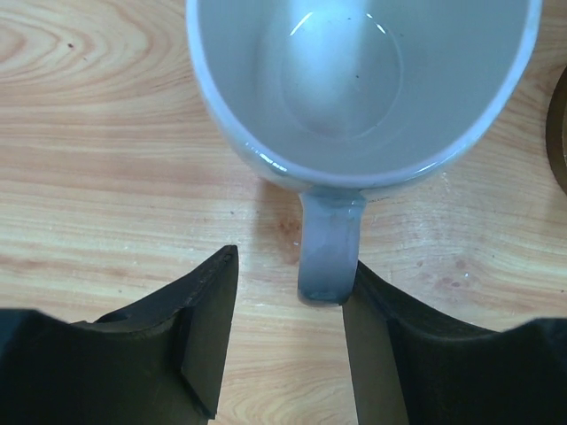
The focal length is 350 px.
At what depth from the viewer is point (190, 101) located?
0.175m

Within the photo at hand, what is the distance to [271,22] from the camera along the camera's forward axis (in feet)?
0.473

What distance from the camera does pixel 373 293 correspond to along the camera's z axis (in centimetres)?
9.7

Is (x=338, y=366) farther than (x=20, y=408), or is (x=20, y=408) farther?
(x=338, y=366)

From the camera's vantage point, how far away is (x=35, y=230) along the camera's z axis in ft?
0.654

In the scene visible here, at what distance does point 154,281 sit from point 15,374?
0.174m

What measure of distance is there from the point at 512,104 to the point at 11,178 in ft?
0.874

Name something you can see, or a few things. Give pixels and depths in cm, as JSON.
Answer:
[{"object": "cream-white cup", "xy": [363, 80], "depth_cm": 15.4}]

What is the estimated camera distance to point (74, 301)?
208 millimetres

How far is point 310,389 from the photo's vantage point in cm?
20.7

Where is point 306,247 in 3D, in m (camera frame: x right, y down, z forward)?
(0.005, 0.009, 0.102)

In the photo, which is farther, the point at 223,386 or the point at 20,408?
the point at 223,386

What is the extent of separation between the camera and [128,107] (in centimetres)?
17.9

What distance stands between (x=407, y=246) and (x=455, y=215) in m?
0.029

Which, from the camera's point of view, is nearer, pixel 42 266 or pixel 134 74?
pixel 134 74

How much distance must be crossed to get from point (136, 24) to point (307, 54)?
88mm

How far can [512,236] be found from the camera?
6.92 inches

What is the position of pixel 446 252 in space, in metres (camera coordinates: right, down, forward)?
(0.083, 0.020, 0.181)
